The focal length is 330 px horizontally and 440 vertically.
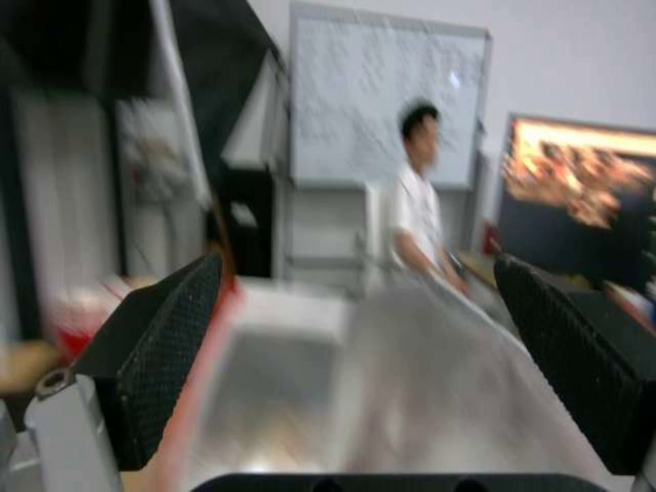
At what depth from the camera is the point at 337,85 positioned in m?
2.35

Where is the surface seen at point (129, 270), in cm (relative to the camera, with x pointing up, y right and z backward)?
(-6.8, -74.0, -122.5)

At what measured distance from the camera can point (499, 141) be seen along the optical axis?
269.0 cm

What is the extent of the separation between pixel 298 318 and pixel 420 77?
7.986ft

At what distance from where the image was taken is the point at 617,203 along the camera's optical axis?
1.04 m

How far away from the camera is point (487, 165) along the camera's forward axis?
8.872 feet

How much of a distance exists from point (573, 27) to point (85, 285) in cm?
336.8

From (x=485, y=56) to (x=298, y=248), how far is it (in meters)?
1.82

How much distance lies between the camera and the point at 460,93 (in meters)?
2.52

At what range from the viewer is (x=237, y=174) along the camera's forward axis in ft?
8.25

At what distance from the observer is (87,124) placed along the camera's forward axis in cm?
99.3

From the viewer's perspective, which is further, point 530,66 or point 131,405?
point 530,66

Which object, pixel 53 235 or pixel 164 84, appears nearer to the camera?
pixel 53 235

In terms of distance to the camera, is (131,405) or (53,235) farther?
(53,235)

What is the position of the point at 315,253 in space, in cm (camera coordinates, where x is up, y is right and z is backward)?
(-4.2, -11.1, -278.1)

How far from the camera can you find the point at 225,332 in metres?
0.29

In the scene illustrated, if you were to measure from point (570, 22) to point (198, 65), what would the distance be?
113.60 inches

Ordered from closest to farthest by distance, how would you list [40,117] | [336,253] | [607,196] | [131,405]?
[131,405]
[40,117]
[607,196]
[336,253]

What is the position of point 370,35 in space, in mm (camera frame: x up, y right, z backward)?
(1111, 295, -2314)

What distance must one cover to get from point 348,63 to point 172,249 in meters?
1.51

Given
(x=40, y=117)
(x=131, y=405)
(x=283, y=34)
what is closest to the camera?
(x=131, y=405)

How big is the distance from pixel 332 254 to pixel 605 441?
2.73 m

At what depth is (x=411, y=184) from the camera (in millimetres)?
1739
